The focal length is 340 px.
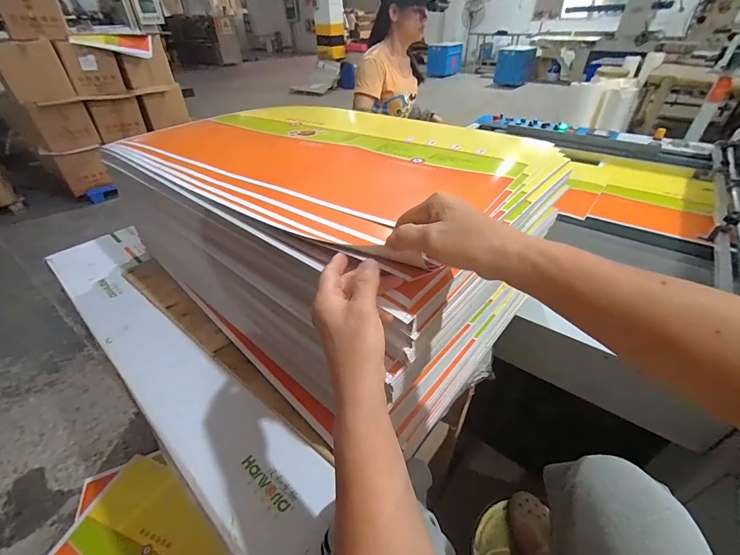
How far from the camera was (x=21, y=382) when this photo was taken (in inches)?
58.07

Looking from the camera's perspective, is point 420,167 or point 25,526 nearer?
point 420,167

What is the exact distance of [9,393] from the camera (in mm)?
1428

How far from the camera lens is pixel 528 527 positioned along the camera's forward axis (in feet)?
2.30

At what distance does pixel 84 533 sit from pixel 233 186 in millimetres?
1265

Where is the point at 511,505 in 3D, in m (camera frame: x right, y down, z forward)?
(0.314, 0.507, 0.747)

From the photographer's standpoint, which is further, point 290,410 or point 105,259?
point 105,259

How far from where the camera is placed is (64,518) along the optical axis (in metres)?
1.09

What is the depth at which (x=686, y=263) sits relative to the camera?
0.85m

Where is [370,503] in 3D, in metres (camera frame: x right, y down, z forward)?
(0.000, 0.173, 0.257)

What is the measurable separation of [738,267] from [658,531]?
701 millimetres

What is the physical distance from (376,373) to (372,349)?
0.068ft

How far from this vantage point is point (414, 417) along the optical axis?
469 mm

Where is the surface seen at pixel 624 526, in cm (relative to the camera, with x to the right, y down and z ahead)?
(27.0, 26.4, 35.6)

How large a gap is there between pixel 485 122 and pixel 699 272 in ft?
4.11

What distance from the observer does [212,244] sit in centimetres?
55.2

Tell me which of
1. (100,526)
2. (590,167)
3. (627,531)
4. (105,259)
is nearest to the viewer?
(627,531)

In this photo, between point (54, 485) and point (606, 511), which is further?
point (54, 485)

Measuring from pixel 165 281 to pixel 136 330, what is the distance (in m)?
0.15

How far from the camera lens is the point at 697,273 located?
838 mm

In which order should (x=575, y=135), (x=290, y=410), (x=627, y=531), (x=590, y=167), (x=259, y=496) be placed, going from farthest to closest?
1. (x=575, y=135)
2. (x=590, y=167)
3. (x=290, y=410)
4. (x=259, y=496)
5. (x=627, y=531)

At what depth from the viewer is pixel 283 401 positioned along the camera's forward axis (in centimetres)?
54.8

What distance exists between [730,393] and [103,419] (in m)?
1.83
